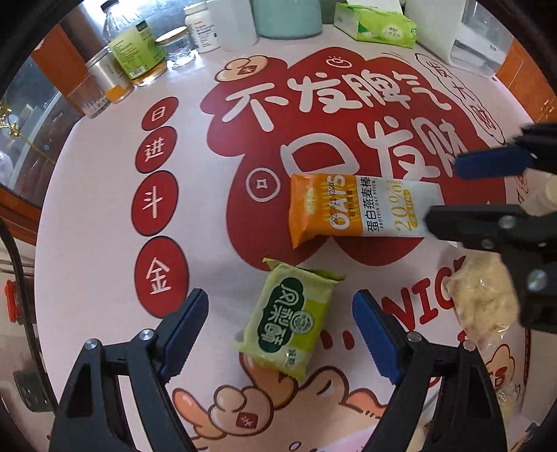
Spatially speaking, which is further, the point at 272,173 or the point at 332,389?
the point at 272,173

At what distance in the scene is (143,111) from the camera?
0.212 m

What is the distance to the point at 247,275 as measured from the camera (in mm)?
138

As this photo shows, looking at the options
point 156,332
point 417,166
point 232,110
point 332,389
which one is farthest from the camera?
point 232,110

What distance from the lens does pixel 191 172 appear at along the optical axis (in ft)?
0.548

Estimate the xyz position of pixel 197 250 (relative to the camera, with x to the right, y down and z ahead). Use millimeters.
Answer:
(-58, 11, 147)

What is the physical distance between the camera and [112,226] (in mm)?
163

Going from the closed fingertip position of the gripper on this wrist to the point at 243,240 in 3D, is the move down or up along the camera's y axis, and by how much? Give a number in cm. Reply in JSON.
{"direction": "up", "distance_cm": 3.2}

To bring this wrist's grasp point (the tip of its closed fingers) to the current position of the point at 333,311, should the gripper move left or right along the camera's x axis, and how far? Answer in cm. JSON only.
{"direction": "right", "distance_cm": 3.6}

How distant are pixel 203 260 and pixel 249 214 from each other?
0.046 m

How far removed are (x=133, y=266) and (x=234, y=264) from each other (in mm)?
92

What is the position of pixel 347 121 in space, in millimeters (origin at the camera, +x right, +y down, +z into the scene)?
(64, -103, 167)

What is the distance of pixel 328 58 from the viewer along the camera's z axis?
0.205 meters

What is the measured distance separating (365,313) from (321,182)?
8.2cm

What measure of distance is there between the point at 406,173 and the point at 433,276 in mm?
85

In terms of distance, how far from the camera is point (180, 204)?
0.523 ft

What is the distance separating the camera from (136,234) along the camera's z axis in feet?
0.515

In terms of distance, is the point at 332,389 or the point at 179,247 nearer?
the point at 332,389

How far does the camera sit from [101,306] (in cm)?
14.2

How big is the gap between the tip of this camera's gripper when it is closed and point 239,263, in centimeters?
3.1

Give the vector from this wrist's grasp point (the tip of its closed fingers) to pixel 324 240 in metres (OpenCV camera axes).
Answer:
(0.032, -0.032, 0.009)

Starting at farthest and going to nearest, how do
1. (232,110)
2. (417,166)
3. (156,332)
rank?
(232,110)
(417,166)
(156,332)

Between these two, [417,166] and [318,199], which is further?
[417,166]

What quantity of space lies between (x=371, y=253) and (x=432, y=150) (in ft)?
0.416

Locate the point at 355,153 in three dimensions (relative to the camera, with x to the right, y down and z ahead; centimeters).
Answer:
(6.3, -6.6, 15.6)

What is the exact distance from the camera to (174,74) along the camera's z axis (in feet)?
0.765

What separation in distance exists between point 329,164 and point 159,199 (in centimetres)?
14.4
